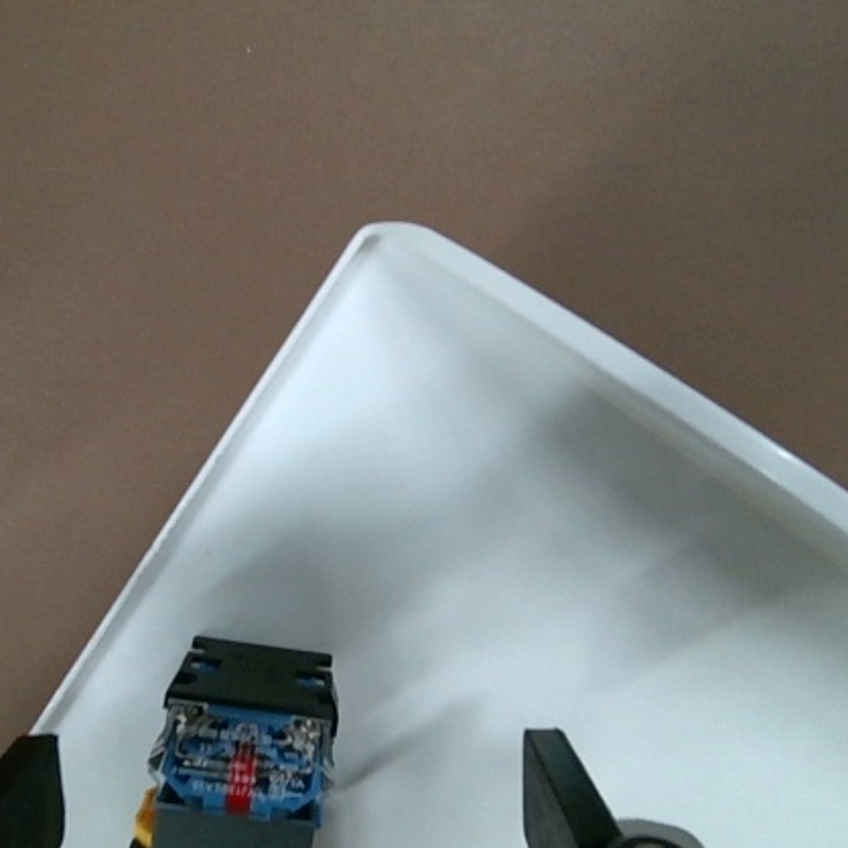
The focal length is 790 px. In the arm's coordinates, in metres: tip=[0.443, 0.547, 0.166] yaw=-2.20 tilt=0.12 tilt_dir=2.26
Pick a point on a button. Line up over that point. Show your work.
Button: pixel (240, 765)
Where the gripper would land: (291, 745)
Error right in the image ≈ -0.010 m
Error up in the image ≈ -0.001 m
Image right, in the arm's axes = (cos(yaw), sin(yaw)) = (cos(-2.20), sin(-2.20)) = (-0.589, -0.808)
Image up, in the arm's axes = (-sin(yaw), cos(yaw)) = (0.808, -0.589)
Move = error right * image right + error up * image up = -0.010 * (-0.589, -0.808) + (-0.001) * (0.808, -0.589) = (0.005, 0.009) m
Goal = tip + move = (0.443, 0.547) + (0.005, 0.009) = (0.448, 0.556) m
Distance to move = sqrt(0.005^2 + 0.009^2) = 0.010 m
Already lined up (within 0.02 m)? 0.010 < 0.02, so yes
